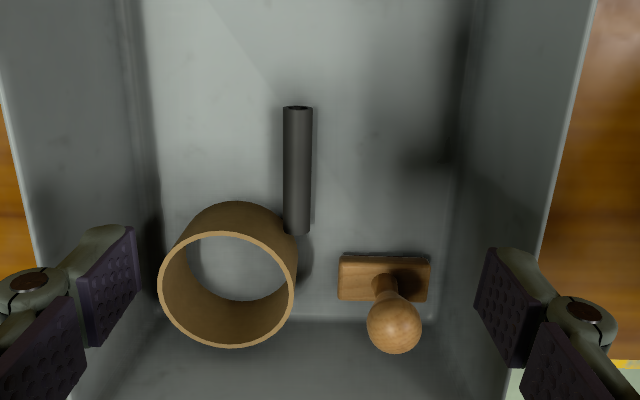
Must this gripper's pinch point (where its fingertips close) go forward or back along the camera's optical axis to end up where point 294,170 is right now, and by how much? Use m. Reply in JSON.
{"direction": "forward", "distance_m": 0.130}

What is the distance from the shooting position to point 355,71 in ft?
0.872

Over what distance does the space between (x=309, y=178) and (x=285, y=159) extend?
19 mm

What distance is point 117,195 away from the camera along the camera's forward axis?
26.3 cm

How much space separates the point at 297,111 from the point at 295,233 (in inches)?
3.07

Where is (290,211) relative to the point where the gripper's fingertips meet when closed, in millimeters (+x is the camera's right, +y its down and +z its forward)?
(-16, -13, 140)

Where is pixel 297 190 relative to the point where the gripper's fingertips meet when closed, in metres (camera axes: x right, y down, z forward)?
(-0.011, -0.027, 0.134)

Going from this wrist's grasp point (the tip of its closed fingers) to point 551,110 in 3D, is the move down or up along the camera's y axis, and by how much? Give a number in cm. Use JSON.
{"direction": "up", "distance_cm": 5.8}

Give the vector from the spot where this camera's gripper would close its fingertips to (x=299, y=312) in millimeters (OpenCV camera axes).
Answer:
(-12, 63, 189)

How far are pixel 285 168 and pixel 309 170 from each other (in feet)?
0.049

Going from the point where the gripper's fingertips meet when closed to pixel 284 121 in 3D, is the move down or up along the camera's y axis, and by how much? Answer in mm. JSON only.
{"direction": "up", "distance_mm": 67}

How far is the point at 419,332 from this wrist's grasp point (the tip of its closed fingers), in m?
0.134

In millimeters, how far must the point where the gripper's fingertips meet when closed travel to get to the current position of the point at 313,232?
165

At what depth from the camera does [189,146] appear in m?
0.283

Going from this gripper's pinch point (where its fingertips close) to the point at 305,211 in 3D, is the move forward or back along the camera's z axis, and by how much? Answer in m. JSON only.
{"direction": "forward", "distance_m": 0.142}

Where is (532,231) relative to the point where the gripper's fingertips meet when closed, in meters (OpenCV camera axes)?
(0.097, -0.007, 0.057)

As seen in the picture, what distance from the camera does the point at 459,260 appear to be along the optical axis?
0.930ft

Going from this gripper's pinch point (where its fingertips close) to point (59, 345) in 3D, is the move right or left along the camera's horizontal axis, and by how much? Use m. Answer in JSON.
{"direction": "left", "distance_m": 0.054}

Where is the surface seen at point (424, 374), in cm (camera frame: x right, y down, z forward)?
(6.7, 11.2, 28.2)

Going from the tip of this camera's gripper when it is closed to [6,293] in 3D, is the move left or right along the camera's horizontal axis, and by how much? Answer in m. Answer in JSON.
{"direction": "left", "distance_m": 0.067}
